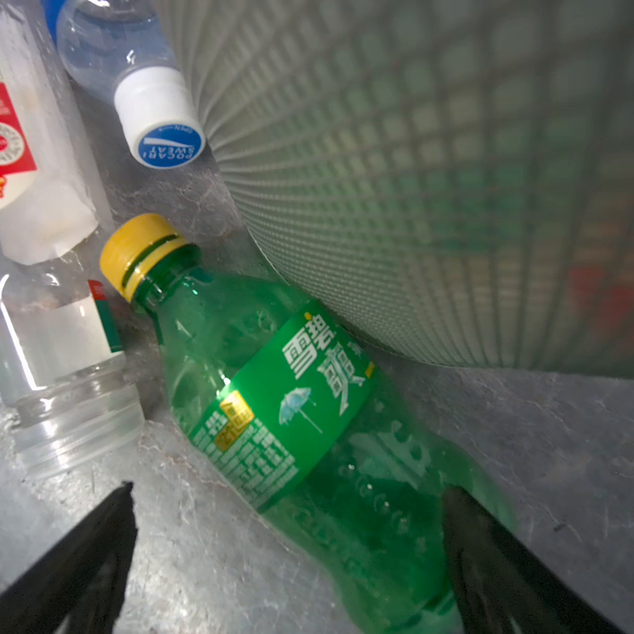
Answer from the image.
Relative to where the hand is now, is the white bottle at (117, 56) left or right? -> Left
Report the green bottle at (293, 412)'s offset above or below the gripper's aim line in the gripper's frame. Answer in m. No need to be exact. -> 0.02 m up
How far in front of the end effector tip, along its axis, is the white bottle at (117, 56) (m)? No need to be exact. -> 0.10 m
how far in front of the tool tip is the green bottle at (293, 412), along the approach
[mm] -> 14 mm
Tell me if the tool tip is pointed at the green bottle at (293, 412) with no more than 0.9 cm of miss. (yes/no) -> No
